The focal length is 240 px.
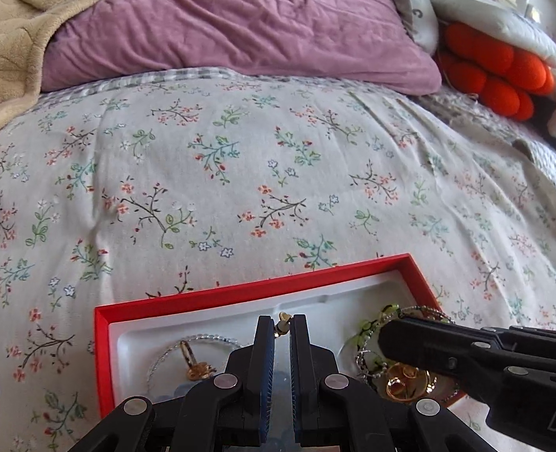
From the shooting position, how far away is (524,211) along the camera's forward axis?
301 millimetres

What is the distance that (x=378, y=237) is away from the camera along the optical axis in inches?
9.46

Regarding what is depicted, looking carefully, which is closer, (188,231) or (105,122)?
(188,231)

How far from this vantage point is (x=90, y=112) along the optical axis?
259 mm

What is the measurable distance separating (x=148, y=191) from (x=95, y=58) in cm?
33.7

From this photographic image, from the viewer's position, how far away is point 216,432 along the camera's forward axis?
2.33 inches

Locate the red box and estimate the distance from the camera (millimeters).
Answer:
(102, 358), 103 millimeters

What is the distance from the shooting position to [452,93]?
549 millimetres

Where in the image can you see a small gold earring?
(283, 321)

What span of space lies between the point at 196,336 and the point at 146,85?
329 mm

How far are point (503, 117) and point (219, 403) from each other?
0.858m

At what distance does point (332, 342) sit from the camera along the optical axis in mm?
144

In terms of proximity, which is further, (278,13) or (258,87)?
(278,13)

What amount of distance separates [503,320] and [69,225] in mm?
394

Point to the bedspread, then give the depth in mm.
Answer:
[245, 176], 252 mm

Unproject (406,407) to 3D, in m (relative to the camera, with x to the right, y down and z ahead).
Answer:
(0.037, 0.052, 0.065)

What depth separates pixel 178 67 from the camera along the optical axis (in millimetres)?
399

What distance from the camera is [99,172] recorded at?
21.7cm

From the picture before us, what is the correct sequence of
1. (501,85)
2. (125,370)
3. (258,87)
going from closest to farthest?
(125,370)
(258,87)
(501,85)

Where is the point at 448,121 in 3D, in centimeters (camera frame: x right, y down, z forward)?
(32.9, -21.1, 46.6)
